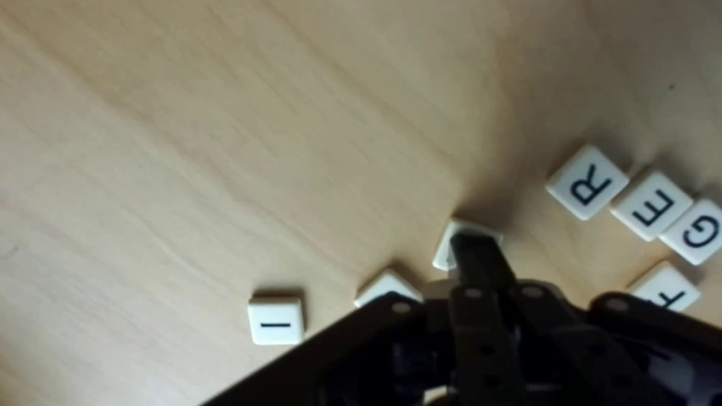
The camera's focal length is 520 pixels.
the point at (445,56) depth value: 0.146 meters
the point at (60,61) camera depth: 0.154 meters
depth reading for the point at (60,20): 0.149 meters
